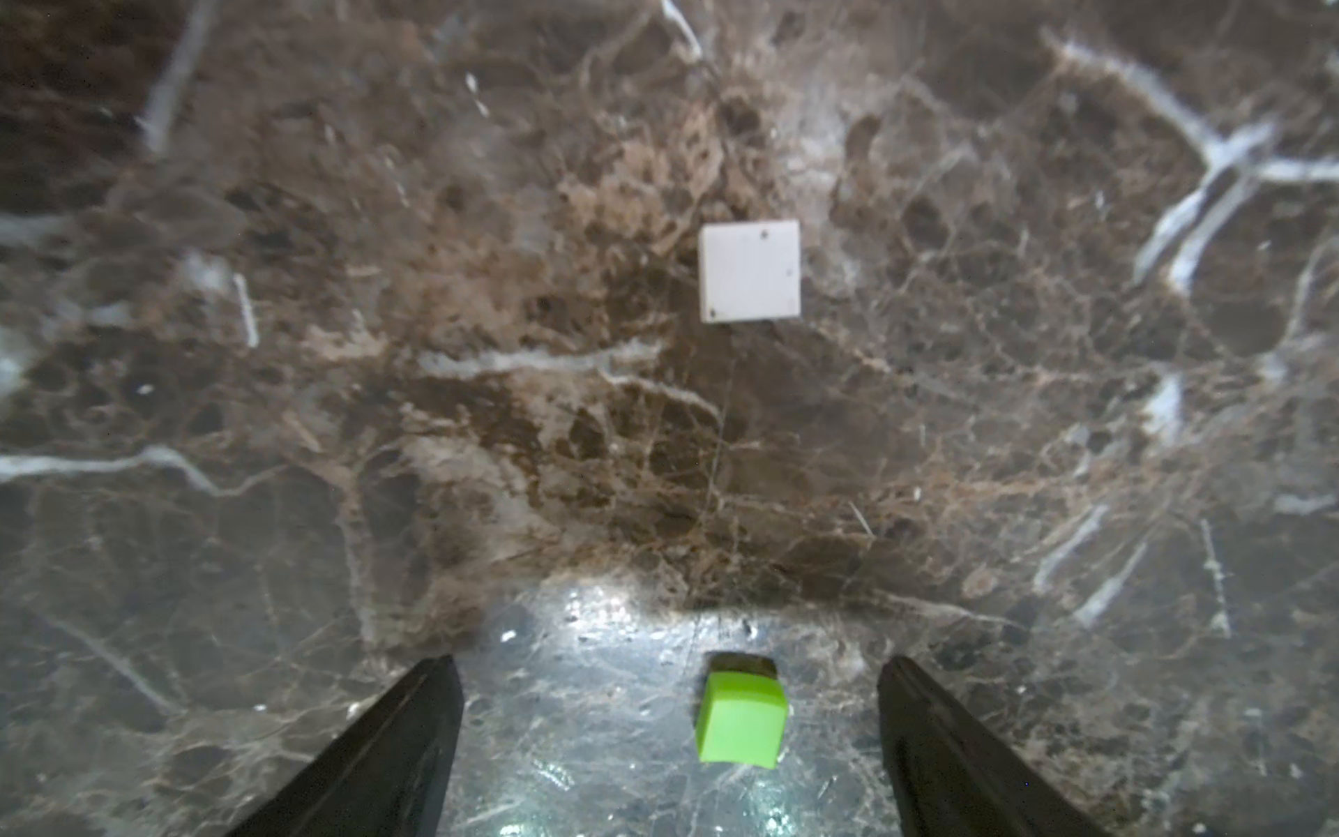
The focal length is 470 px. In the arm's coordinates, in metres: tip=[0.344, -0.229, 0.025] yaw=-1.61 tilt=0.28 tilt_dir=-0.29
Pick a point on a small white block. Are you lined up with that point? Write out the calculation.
Small white block: at (746, 254)
Where the gripper would land: (660, 638)
Gap right in the image ≈ 0.016 m
Gap up in the image ≈ 0.079 m
Image right, in the arm's axes = (cos(yaw), sin(yaw)) = (cos(-1.61), sin(-1.61)) = (-0.039, -0.999)
Image up, in the arm's axes = (-sin(yaw), cos(yaw)) = (0.999, -0.039)
Move = gap right × image right + gap up × image up = 0.016 × (-0.039, -0.999) + 0.079 × (0.999, -0.039) = (0.078, -0.019) m
Goal = tip + move = (0.344, -0.229) + (0.078, -0.019) = (0.422, -0.248) m
Length of the move = √(0.078² + (-0.019)²) = 0.080 m
Lined up (within 0.02 m)? 0.080 ≥ 0.02, so no
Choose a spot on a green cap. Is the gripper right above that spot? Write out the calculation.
Green cap: at (741, 719)
Where the gripper would land: (660, 638)
Gap right in the image ≈ 0.018 m
Gap up in the image ≈ -0.015 m
Image right, in the arm's axes = (cos(yaw), sin(yaw)) = (cos(-1.61), sin(-1.61)) = (-0.039, -0.999)
Image up, in the arm's axes = (-sin(yaw), cos(yaw)) = (0.999, -0.039)
Move = gap right × image right + gap up × image up = 0.018 × (-0.039, -0.999) + (-0.015) × (0.999, -0.039) = (-0.016, -0.017) m
Goal = tip + move = (0.344, -0.229) + (-0.016, -0.017) = (0.328, -0.246) m
Length of the move = √((-0.016)² + (-0.017)²) = 0.023 m
Lined up (within 0.02 m)? 0.023 ≥ 0.02, so no
